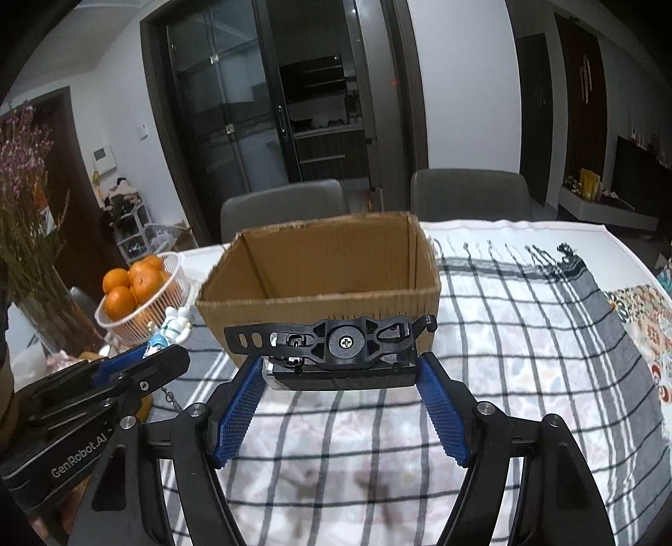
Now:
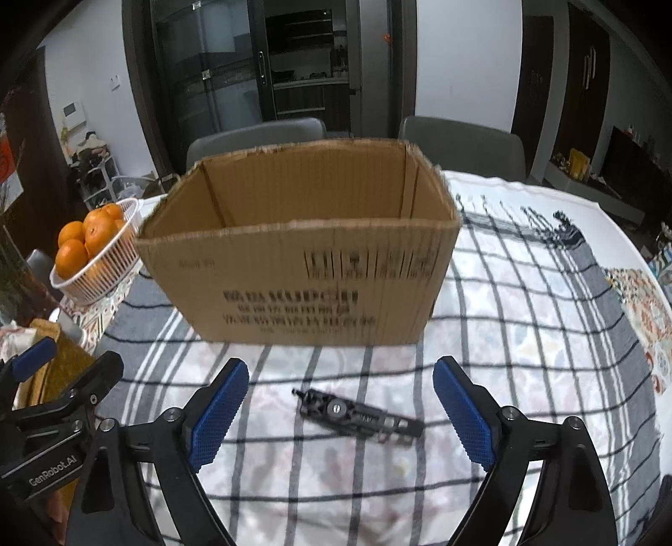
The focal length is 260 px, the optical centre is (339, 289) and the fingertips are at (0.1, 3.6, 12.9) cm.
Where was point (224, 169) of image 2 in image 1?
[261, 241]
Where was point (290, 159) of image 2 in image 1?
[315, 233]
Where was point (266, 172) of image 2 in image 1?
[296, 243]
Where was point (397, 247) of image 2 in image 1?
[393, 310]
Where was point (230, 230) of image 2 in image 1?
[275, 300]
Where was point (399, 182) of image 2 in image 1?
[404, 246]
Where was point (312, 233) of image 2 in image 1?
[332, 302]
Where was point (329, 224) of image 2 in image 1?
[344, 296]
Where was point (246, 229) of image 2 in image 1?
[287, 300]
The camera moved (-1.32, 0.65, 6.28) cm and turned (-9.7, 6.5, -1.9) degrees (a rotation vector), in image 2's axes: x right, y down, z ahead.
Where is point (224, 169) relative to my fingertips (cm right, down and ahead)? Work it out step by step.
Same point in image 1: (261, 241)
Lens distortion: too large to triangulate
Estimated depth ≈ 24.4 cm
Right of the camera ≈ -12.7 cm
Down from the camera ≈ -13.2 cm
Offset = (right, down, depth) - fingertips = (-12.7, -13.2, 24.4) - (0.1, 3.6, 12.9) = (-12.8, -16.8, 11.5) cm
Would closing now pinch that exact spot? no
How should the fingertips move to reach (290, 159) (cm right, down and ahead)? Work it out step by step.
Same point in image 1: (315, 233)
Lens distortion: too large to triangulate
Estimated depth ≈ 24.0 cm
Right of the camera ≈ -5.0 cm
Down from the camera ≈ -13.3 cm
Offset = (right, down, depth) - fingertips = (-5.0, -13.3, 24.0) - (0.1, 3.6, 12.9) = (-5.1, -16.9, 11.1) cm
Would closing now pinch that exact spot? no
